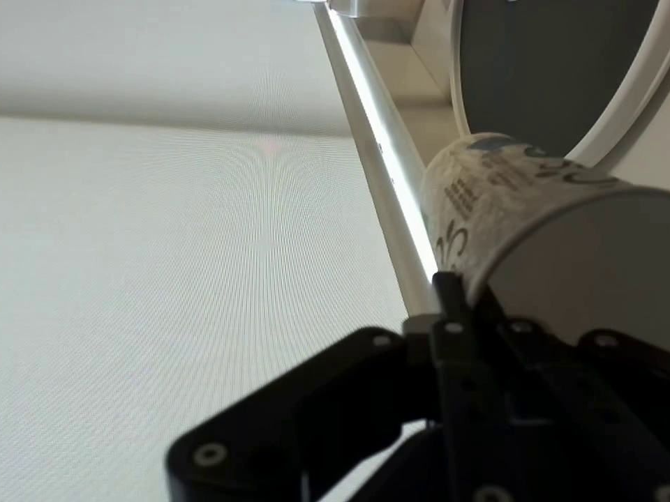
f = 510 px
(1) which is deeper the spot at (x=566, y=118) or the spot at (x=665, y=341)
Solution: the spot at (x=566, y=118)
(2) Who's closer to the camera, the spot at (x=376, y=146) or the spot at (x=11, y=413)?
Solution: the spot at (x=11, y=413)
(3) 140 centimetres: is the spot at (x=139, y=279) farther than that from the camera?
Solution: no
